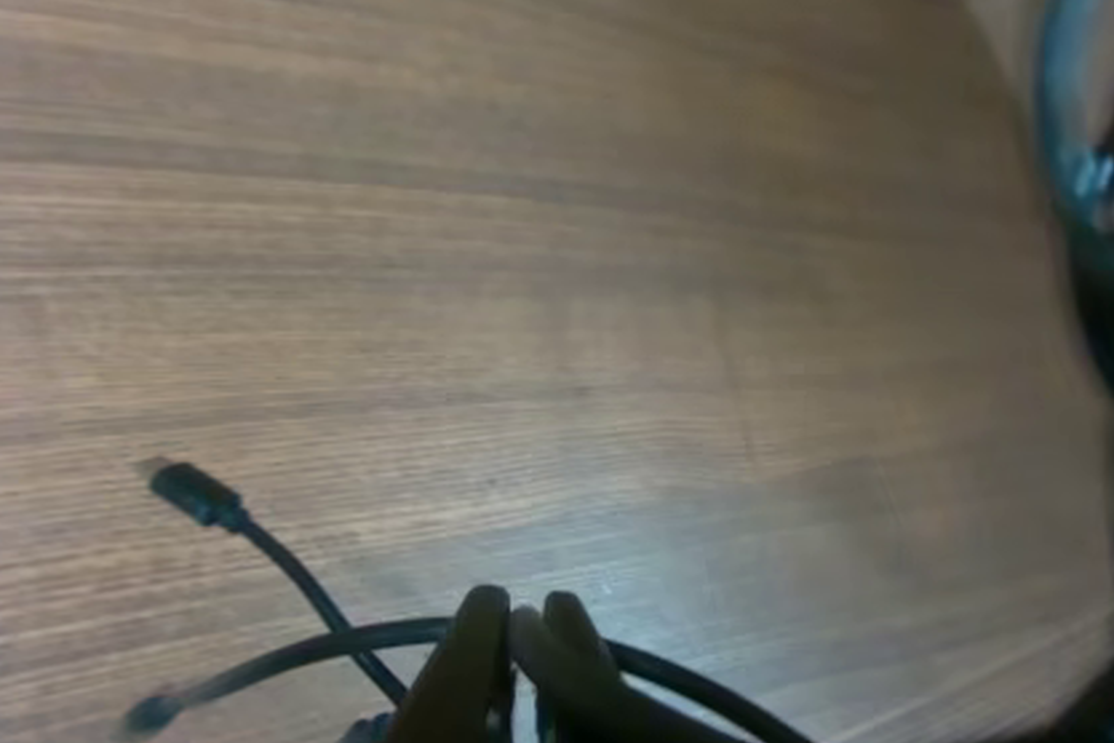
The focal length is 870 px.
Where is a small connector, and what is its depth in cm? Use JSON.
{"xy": [177, 482], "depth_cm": 28.6}
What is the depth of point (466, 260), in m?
0.384
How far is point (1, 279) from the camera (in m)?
0.282
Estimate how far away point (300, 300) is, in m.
0.334
